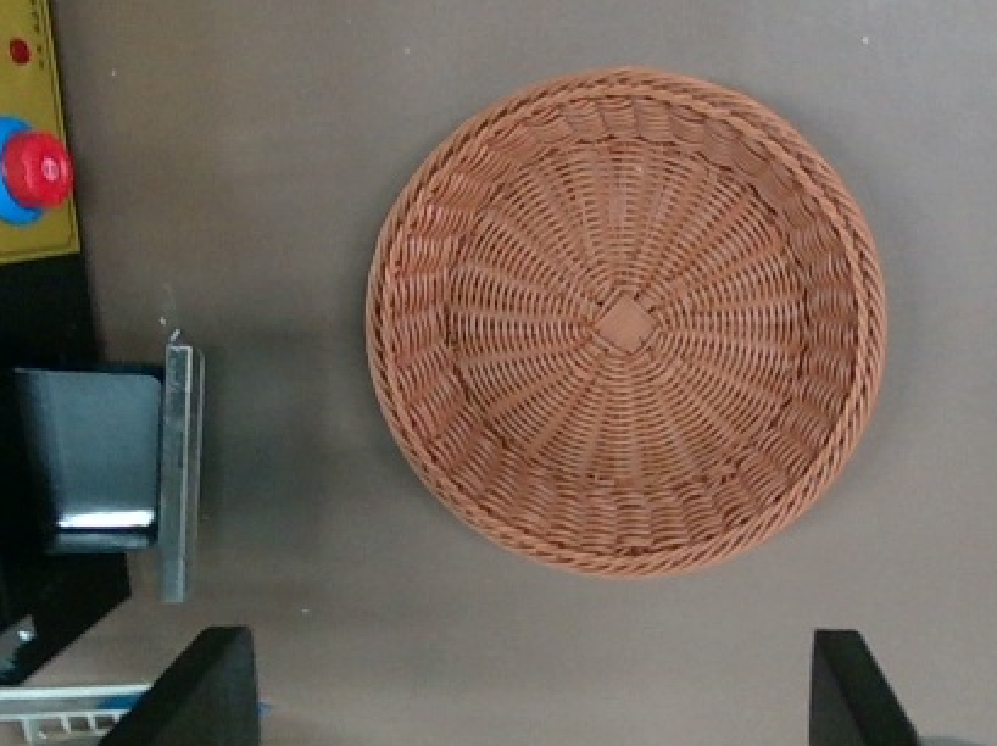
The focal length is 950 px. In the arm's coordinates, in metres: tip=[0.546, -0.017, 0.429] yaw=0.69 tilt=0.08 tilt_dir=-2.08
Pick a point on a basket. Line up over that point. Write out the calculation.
Basket: pixel (622, 325)
Where the gripper would land: (637, 295)
Error right in the image ≈ -0.009 m
Error up in the image ≈ -0.019 m
Image right, in the arm's axes = (cos(yaw), sin(yaw)) = (cos(0.69), sin(0.69)) = (0.771, 0.637)
Image up, in the arm's axes = (-sin(yaw), cos(yaw)) = (-0.637, 0.771)
Move = error right × image right + error up × image up = -0.009 × (0.771, 0.637) + (-0.019) × (-0.637, 0.771) = (0.005, -0.020) m
Goal = tip + move = (0.546, -0.017) + (0.005, -0.020) = (0.551, -0.037) m
Distance to move = √(0.005² + (-0.020)²) = 0.021 m
Lined up to begin with (within 0.02 m)? 0.021 ≥ 0.02, so no
